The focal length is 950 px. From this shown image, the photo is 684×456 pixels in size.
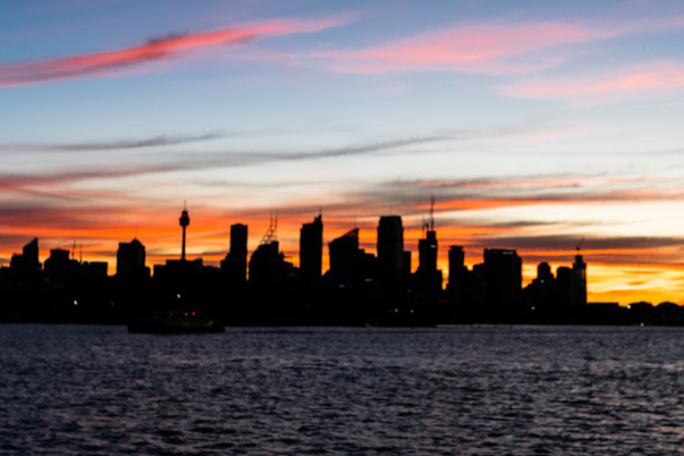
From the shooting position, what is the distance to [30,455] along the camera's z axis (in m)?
34.0

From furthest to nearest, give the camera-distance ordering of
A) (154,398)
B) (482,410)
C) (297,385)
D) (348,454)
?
1. (297,385)
2. (154,398)
3. (482,410)
4. (348,454)

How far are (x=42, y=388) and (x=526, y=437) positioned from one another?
41425mm

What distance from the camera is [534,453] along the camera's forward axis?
3326 centimetres

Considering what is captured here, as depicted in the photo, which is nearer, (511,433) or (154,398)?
(511,433)

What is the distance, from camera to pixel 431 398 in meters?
58.6

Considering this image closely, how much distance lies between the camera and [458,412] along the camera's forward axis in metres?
49.3

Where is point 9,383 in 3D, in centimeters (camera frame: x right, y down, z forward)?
(-2442, 1150, 7307)

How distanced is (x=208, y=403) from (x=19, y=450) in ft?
72.2

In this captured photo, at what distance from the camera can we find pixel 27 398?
5929 centimetres

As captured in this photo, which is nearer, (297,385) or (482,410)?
(482,410)

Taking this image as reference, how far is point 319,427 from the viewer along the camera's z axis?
139ft

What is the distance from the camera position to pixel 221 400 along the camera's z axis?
58515 mm

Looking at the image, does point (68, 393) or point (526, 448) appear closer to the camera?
point (526, 448)

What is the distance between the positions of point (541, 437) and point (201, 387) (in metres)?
38.2

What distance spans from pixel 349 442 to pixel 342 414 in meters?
11.8

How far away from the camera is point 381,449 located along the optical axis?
34.6 metres

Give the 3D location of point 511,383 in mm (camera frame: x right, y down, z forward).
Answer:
(13410, 12368, 74926)

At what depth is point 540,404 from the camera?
54.9 metres

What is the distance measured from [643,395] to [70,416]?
123ft

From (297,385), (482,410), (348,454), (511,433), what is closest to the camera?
(348,454)

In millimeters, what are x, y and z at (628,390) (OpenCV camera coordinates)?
(21032, 11954, 68615)

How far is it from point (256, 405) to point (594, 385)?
3200 centimetres
